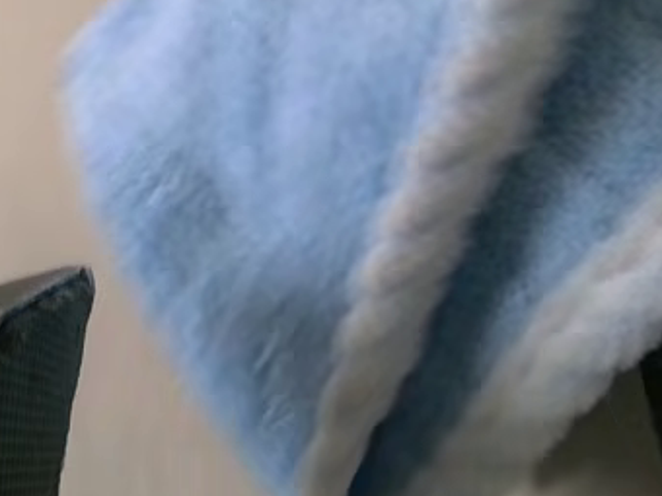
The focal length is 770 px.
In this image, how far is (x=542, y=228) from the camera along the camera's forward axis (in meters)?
0.078

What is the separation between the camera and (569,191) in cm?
7.7

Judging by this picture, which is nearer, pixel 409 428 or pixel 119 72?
pixel 409 428

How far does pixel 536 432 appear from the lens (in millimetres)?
76

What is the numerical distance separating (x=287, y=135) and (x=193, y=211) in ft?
0.067

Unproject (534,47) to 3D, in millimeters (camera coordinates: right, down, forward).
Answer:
(20, -20, 77)

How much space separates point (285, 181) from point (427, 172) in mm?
27

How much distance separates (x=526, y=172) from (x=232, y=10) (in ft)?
0.202

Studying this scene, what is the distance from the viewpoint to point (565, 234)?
7.6 cm

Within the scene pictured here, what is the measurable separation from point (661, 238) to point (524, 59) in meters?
0.021

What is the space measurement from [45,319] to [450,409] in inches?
1.77

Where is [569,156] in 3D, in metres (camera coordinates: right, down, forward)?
(0.023, -0.009, 0.077)

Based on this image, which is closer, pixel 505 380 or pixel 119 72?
pixel 505 380

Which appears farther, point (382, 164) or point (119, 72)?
point (119, 72)

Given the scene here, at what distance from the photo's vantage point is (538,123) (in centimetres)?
7.8

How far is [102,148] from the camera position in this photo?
0.131 m

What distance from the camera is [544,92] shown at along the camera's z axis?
78mm

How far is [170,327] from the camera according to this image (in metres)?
0.108

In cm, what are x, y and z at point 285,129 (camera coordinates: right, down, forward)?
(-0.6, -1.6, 10.3)

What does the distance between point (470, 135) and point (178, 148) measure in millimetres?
57

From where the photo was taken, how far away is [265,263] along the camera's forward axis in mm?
101
